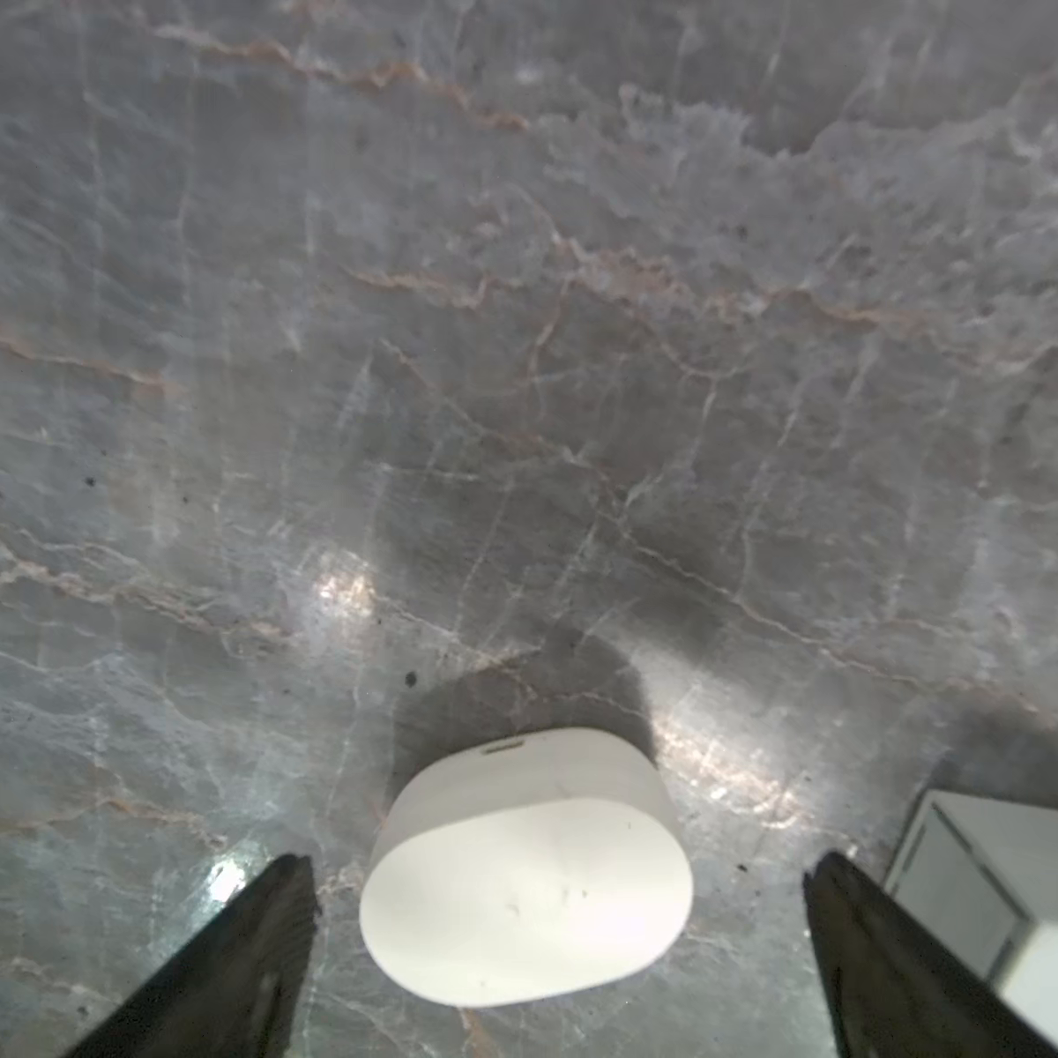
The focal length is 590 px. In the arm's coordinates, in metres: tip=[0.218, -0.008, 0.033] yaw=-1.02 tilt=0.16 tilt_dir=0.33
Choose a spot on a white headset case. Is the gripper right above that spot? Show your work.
White headset case: at (525, 903)
Going straight down, the gripper lands at: (554, 843)
Error right in the image ≈ -0.005 m
Error up in the image ≈ -0.011 m
Image right, in the arm's axes = (cos(yaw), sin(yaw)) = (cos(-1.02), sin(-1.02)) = (0.523, -0.852)
Image up, in the arm's axes = (-sin(yaw), cos(yaw)) = (0.852, 0.523)
Move = error right × image right + error up × image up = -0.005 × (0.523, -0.852) + (-0.011) × (0.852, 0.523) = (-0.012, -0.001) m
New position = tip + move = (0.218, -0.008) + (-0.012, -0.001) = (0.206, -0.009) m
Length of the move = √((-0.012)² + (-0.001)²) = 0.012 m
Lined up (within 0.02 m)? 0.012 < 0.02, so yes
